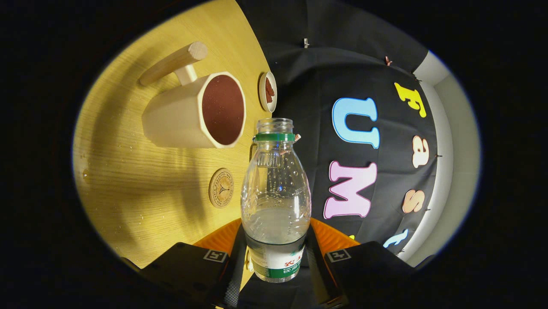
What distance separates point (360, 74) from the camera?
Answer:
64.9 centimeters
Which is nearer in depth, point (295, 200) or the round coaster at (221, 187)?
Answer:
Point (295, 200)
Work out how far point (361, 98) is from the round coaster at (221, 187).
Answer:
87.2 centimeters
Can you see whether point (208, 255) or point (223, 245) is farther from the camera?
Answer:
Point (223, 245)
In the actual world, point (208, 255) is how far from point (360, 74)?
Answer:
111.6 centimeters
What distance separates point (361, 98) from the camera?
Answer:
65.2 centimeters
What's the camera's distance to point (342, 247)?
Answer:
7.4 centimeters
